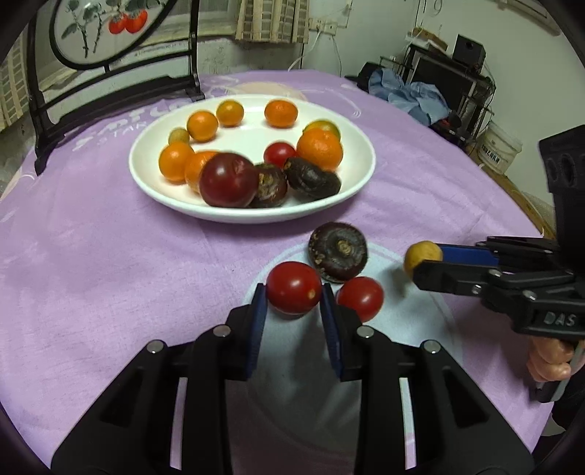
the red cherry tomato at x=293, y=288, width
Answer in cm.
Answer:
2.9 cm
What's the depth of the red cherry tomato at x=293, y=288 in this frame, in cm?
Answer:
10.8 cm
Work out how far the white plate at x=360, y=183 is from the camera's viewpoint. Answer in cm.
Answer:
16.7 cm
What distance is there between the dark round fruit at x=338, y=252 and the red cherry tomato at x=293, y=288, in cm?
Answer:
4.9 cm
